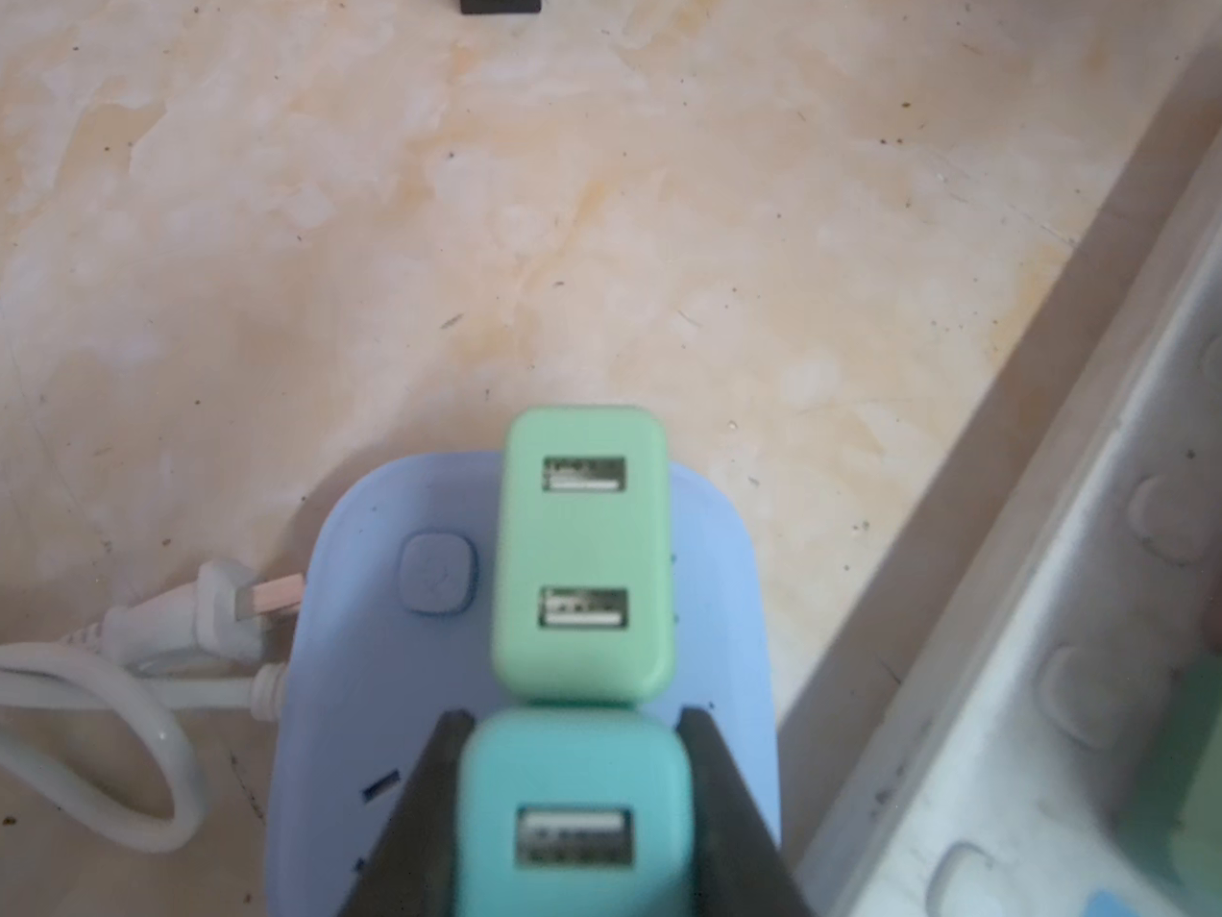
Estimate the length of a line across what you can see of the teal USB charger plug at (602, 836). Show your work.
Real span ≈ 2.6 cm
Opposite edges: (456, 836), (693, 836)
Span in the image = 693 − 456 = 237 px
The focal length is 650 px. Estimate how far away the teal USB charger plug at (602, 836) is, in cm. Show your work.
Depth = focal length × real span ÷ span in the image = 650 × 2.6 ÷ 237 = 7.1 cm
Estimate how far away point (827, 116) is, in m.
0.22
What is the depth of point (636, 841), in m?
0.07
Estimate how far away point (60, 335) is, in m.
0.20
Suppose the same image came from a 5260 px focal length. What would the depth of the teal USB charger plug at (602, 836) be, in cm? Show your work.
Depth = focal length × real span ÷ span in the image = 5260 × 2.6 ÷ 237 = 57.7 cm
